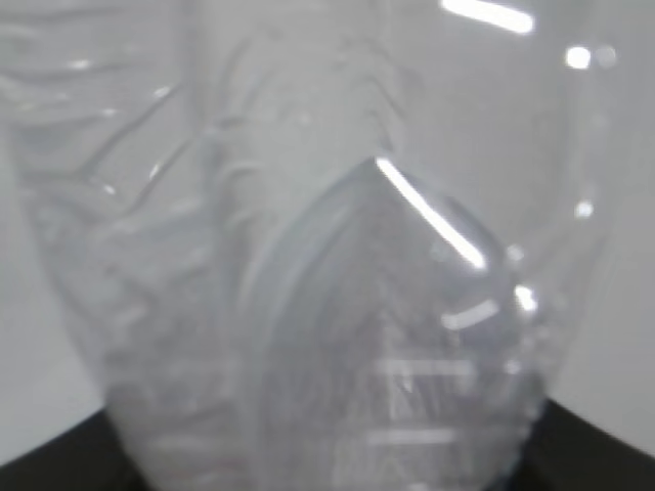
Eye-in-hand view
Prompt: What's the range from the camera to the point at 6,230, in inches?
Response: Its depth is about 10.0 inches.

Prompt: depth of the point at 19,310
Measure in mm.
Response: I'd say 260 millimeters.

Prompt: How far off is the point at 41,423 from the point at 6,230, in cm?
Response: Just about 10.8 centimeters.

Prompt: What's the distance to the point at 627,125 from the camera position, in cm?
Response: The point at 627,125 sits about 33.5 centimeters away.

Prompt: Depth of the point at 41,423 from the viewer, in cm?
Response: Depth: 27.7 centimeters.

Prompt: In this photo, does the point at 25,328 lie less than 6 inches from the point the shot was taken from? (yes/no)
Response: no

